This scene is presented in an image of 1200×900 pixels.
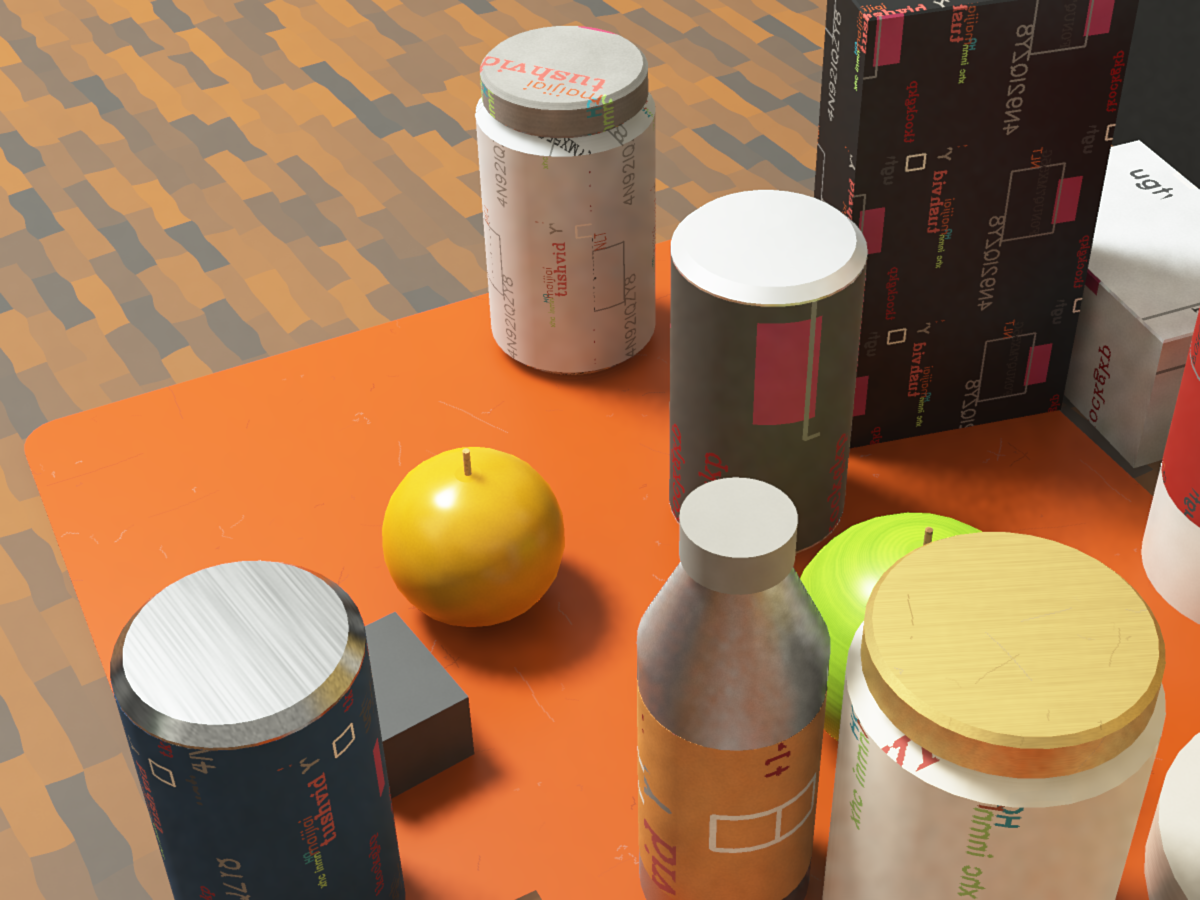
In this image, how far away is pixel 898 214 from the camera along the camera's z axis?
2.070 feet

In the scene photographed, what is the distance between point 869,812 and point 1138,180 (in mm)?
371

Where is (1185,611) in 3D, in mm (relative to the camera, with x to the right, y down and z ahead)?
(206, 57, 626)

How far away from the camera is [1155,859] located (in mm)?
532

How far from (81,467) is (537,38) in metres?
0.246

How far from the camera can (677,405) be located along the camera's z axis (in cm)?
62.8

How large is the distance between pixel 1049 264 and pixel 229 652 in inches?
13.99

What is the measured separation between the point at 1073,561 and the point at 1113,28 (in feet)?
0.742

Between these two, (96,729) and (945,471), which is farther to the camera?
(945,471)

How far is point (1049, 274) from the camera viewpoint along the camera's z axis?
0.666 meters

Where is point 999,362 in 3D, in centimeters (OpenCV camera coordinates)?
(15.5, -3.4, 68.9)

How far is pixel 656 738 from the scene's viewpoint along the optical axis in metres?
0.485

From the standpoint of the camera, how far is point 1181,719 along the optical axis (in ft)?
1.941

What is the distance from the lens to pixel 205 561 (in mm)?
659

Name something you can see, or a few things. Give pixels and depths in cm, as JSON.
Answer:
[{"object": "bottle", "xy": [730, 705], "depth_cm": 46.1}, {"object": "jar", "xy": [568, 197], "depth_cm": 67.6}]

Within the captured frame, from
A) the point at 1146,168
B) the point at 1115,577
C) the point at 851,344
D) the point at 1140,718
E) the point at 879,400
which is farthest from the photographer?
the point at 1146,168

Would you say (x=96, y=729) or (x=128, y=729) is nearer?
(x=128, y=729)

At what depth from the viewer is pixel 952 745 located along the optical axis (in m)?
0.428
